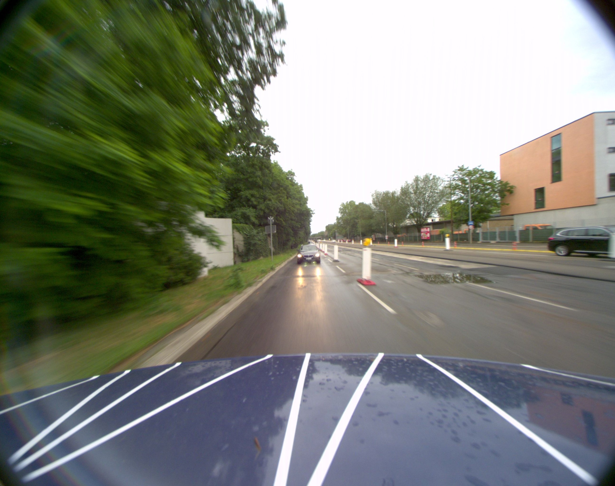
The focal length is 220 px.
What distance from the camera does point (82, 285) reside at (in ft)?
14.6

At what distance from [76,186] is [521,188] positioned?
46699 mm

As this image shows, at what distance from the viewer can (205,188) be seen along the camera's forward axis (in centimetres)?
551

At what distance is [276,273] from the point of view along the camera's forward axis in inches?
460

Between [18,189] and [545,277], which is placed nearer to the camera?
[18,189]

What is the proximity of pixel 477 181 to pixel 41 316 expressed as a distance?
44269mm

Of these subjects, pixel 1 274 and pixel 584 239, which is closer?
pixel 1 274

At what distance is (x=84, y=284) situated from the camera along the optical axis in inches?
173

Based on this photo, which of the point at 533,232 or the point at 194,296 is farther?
the point at 533,232

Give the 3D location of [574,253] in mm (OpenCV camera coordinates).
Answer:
(14475, 455, 11772)

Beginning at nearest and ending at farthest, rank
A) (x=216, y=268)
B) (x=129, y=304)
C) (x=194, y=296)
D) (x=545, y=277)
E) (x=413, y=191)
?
(x=129, y=304) → (x=194, y=296) → (x=545, y=277) → (x=216, y=268) → (x=413, y=191)

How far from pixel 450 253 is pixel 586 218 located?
2086 cm

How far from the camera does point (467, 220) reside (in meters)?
35.2

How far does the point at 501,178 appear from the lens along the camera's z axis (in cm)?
3590

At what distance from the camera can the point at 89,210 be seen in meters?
3.01

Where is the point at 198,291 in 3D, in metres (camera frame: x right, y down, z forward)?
(-4.34, 1.79, 8.50)

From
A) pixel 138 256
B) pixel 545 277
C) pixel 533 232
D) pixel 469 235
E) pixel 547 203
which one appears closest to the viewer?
pixel 138 256

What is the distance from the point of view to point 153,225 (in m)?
4.62

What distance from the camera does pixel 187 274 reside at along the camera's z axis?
1035cm

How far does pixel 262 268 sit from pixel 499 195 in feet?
129

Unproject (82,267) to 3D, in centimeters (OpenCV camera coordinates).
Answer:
(-475, 47, 454)

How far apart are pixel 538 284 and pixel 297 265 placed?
41.1 ft

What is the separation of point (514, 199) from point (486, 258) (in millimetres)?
29944
